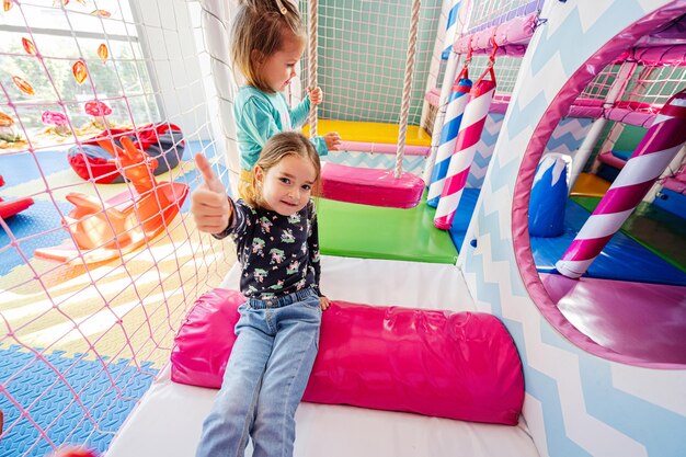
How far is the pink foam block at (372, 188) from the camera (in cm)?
112.4
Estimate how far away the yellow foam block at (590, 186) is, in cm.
235.5
